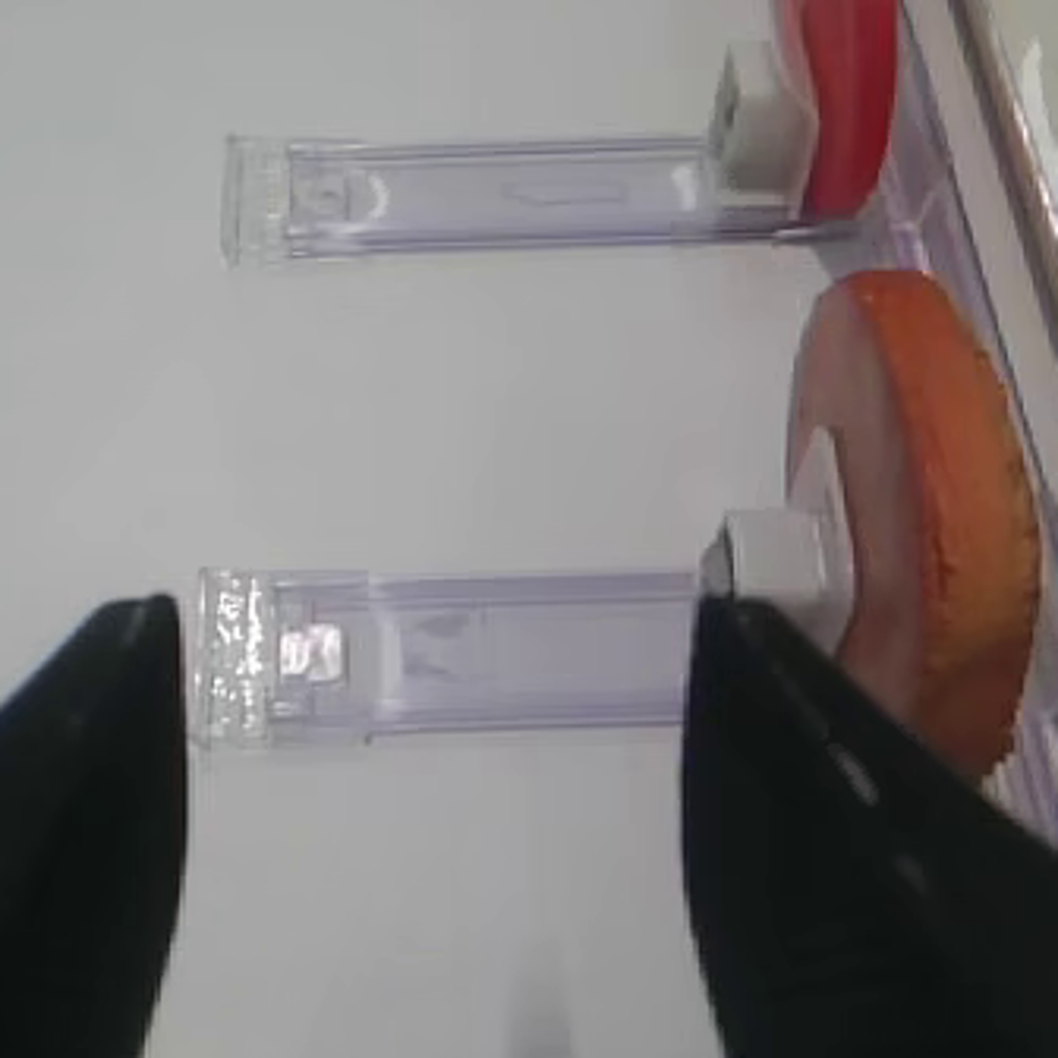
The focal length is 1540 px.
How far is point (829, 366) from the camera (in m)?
0.289
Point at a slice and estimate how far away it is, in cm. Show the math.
Position in the image: (898, 379)
Edges: (858, 274), (985, 771)
Apparent size = sqrt((985 - 858)^2 + (771 - 274)^2) = 513 px
Real size ≈ 8.6 cm
Depth = focal length * real size / apparent size = 1540 * 8.6 / 513 = 25.8 cm
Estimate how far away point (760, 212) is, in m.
0.395
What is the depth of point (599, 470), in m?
0.355
